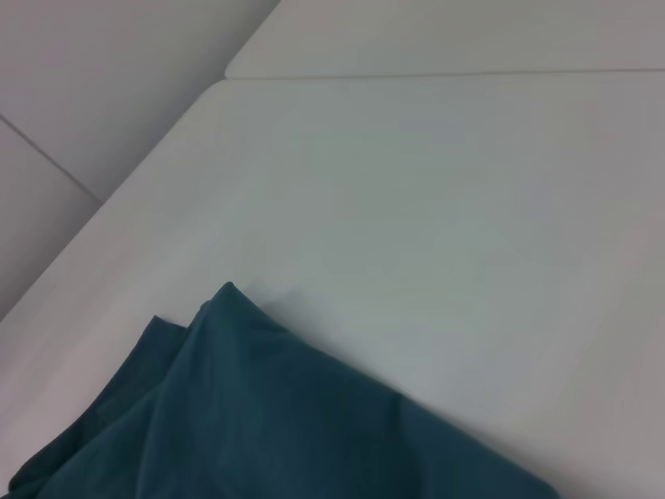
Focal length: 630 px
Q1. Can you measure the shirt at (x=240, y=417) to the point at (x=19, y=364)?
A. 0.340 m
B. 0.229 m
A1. A

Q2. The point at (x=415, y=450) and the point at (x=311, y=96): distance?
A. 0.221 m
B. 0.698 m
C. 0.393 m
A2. C

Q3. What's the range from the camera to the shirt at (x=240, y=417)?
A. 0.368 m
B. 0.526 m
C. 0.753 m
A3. A

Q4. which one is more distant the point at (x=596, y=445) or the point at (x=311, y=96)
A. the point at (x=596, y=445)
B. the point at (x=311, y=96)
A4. B

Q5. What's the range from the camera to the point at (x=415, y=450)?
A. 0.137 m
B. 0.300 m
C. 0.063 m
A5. B

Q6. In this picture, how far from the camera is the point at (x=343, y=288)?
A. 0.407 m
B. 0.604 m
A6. A

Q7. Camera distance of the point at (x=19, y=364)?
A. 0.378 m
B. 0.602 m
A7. B

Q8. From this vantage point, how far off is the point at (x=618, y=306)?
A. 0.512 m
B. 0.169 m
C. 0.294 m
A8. C

